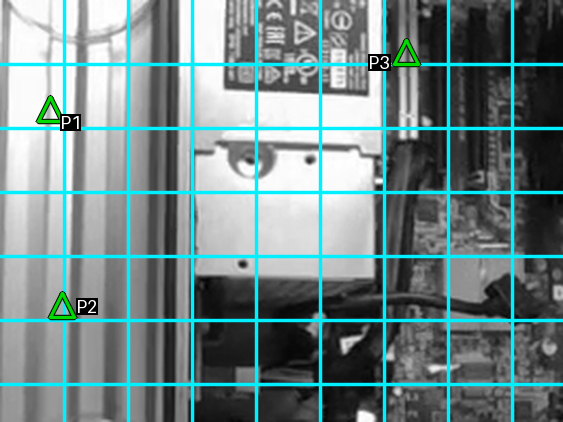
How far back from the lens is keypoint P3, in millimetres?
Around 448 mm.
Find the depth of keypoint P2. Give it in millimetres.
445 mm, roughly.
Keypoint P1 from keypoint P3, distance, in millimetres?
Around 191 mm, point to point.
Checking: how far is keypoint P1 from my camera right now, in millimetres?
It's 463 mm away.
